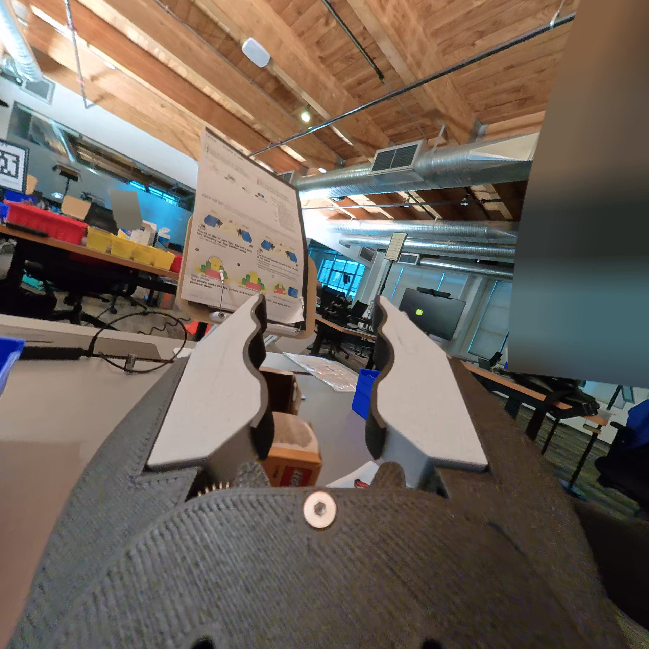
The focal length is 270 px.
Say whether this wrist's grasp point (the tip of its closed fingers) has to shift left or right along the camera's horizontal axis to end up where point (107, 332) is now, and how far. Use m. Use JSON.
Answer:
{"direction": "left", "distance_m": 0.498}

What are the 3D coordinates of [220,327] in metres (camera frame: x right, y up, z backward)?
(-0.041, -0.001, -0.107)

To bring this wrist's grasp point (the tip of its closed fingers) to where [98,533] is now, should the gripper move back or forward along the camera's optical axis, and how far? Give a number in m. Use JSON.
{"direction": "back", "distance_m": 0.102}

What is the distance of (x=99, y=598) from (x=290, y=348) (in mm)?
3138

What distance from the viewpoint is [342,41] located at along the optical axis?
9.151 feet

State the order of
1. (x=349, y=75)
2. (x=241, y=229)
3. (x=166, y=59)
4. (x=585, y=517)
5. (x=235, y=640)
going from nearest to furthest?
(x=235, y=640), (x=585, y=517), (x=241, y=229), (x=349, y=75), (x=166, y=59)

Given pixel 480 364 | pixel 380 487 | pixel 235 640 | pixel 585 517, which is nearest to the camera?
pixel 235 640

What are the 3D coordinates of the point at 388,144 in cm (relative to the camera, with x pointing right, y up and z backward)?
(95.4, 266.2, -403.5)

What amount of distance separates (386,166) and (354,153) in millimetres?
1726

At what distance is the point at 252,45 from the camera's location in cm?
268.2

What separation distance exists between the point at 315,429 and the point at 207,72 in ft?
15.902

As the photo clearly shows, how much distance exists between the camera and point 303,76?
10.042 feet

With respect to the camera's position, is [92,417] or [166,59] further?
[166,59]

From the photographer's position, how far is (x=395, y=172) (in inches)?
127.28

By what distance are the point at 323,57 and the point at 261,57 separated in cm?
73.1

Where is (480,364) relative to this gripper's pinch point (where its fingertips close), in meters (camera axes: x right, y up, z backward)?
(1.142, -0.310, -1.841)

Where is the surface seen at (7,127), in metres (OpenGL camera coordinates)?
(-5.335, 3.321, -4.584)

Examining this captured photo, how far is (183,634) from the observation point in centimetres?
3.7

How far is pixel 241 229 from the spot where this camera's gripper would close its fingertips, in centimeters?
52.9

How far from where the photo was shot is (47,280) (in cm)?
179.8

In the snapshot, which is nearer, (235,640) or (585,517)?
(235,640)

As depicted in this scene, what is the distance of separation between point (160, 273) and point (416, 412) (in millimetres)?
1833

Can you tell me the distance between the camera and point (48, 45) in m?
4.174

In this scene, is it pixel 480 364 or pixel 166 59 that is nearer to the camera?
pixel 480 364

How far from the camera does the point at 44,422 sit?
1.026ft

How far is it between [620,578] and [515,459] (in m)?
0.441

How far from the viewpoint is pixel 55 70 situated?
474.3 centimetres
